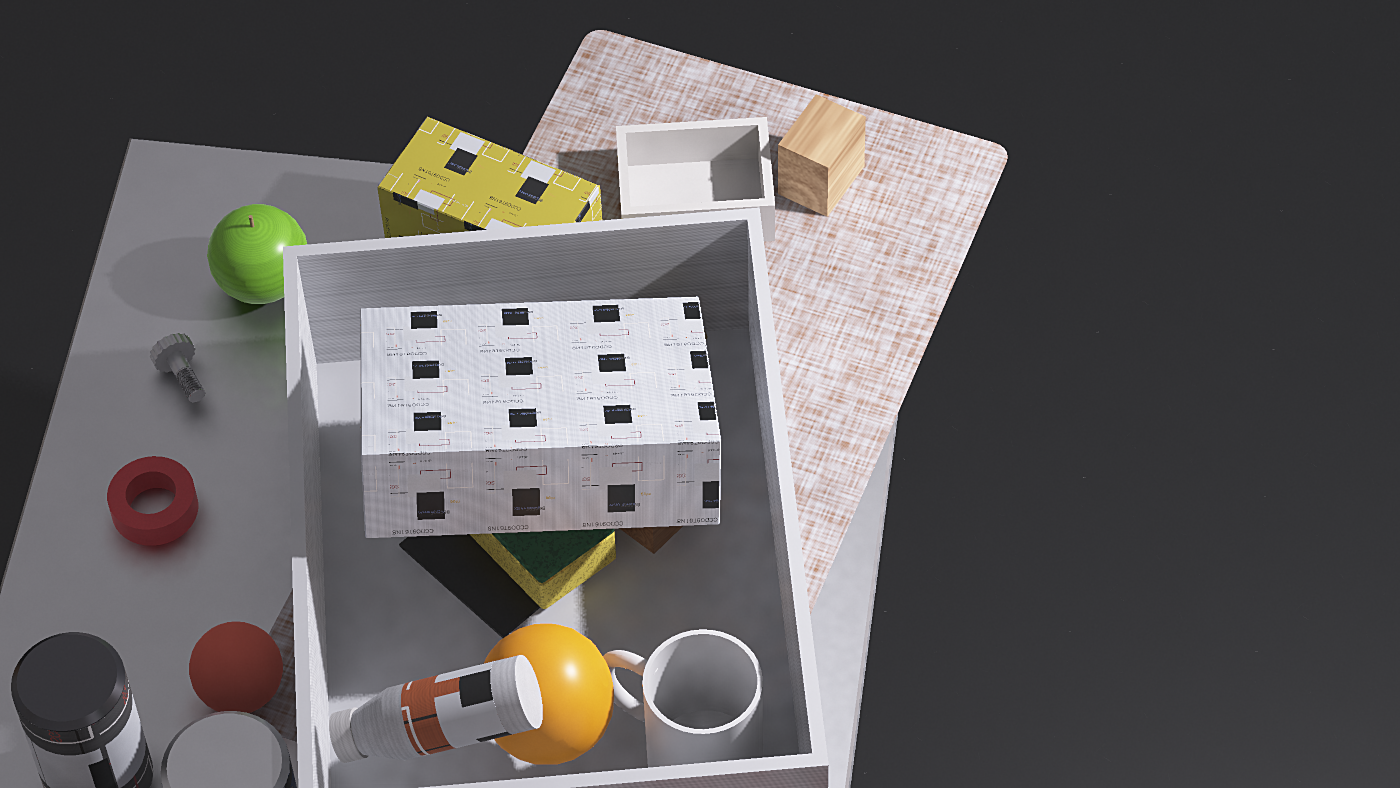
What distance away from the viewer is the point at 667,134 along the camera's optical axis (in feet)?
7.919

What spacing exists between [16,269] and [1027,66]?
0.958m

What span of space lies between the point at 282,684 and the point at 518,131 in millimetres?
1226

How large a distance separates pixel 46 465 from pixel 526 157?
0.367 meters

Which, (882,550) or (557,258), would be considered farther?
(882,550)

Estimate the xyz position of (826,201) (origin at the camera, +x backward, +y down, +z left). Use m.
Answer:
(-2.402, -0.128, -0.084)

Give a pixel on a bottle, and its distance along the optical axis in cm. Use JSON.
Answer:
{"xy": [441, 712], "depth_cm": 204.9}

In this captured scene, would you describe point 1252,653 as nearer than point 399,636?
No

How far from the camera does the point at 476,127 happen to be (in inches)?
132.62

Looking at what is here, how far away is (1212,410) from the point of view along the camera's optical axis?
10.407 feet

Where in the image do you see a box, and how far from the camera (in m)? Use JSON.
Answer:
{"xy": [537, 417], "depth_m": 2.120}

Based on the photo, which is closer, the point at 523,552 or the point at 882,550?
the point at 523,552

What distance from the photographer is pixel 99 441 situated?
2.323 meters

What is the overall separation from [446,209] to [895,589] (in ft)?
2.842

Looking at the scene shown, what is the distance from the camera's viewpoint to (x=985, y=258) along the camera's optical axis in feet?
10.733

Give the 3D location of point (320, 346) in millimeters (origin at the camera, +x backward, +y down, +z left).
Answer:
(-2335, -31, 246)

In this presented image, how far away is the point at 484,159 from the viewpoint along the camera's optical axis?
7.703 ft

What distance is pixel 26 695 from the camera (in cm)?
207.6

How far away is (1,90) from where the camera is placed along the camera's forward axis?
3405 millimetres
